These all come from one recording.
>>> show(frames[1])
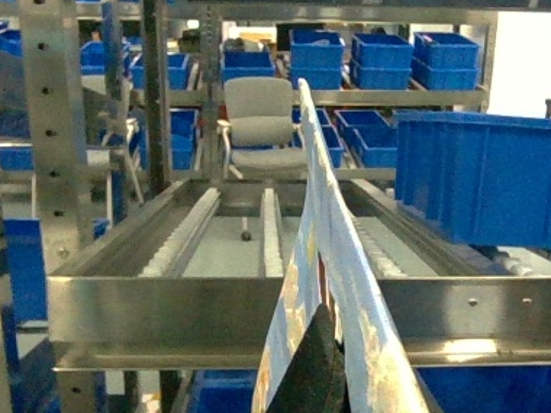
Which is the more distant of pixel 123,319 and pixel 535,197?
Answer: pixel 535,197
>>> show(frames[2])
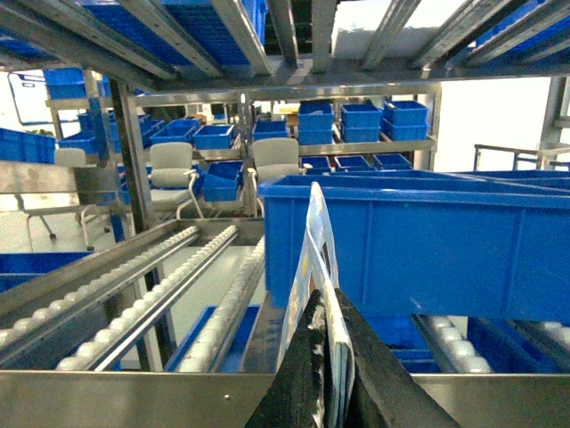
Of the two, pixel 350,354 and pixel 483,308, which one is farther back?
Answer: pixel 483,308
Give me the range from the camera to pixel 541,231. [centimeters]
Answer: 46.4
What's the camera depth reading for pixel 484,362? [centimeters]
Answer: 40.7
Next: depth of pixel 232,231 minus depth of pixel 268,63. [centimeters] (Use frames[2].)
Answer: 18.4
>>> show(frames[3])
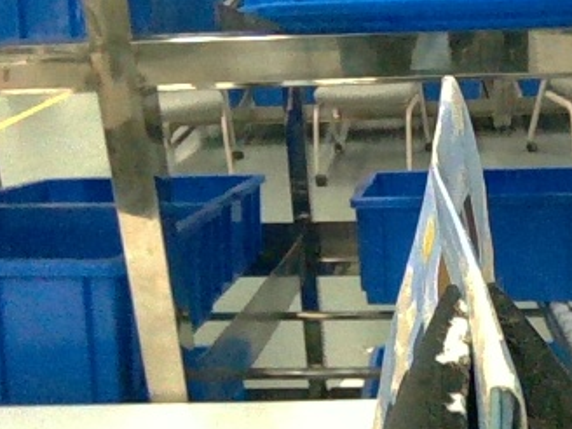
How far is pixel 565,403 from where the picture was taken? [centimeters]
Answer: 7.1
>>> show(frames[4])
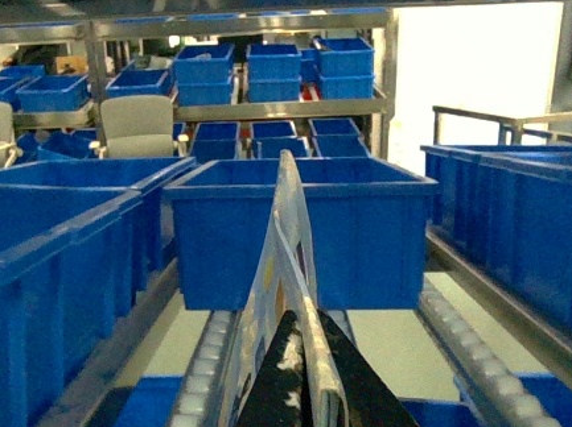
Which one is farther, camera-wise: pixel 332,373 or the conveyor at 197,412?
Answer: conveyor at 197,412
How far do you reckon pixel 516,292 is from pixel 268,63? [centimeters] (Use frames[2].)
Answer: 86.0
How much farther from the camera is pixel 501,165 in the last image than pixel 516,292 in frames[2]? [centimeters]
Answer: 23.4
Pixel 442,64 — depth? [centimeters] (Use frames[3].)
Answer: 53.6
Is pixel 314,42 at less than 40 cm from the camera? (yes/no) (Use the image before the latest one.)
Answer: no
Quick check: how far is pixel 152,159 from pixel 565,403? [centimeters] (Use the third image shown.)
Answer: 58.9
